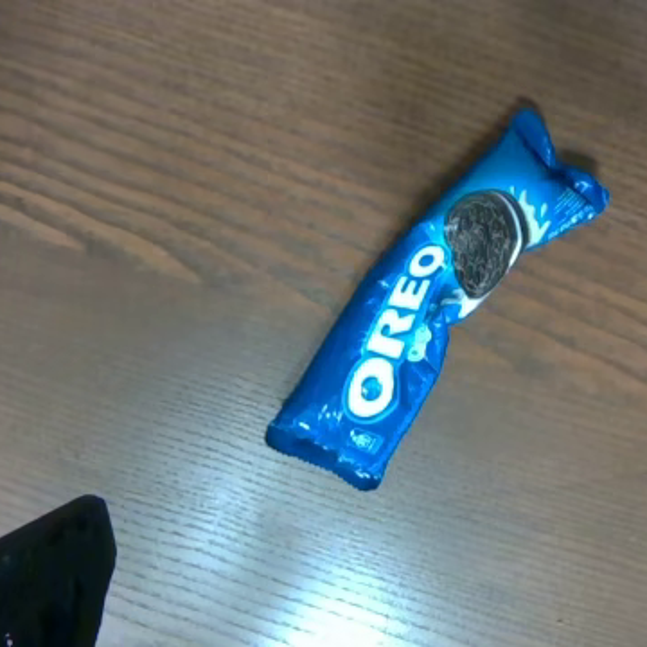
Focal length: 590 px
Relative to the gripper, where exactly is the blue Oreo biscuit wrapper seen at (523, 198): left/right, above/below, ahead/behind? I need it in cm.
right: 6.1, up: 0.8 and forward: 18.9
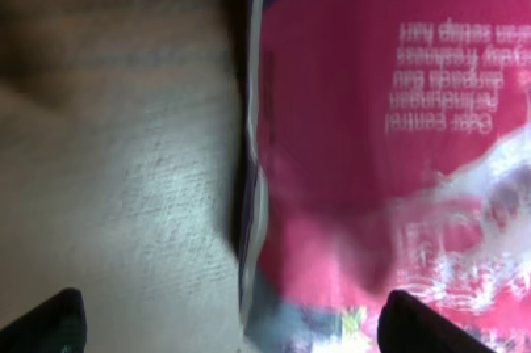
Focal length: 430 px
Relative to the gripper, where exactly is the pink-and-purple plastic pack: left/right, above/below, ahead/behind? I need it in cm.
right: 3.6, up: 2.4 and forward: 1.1
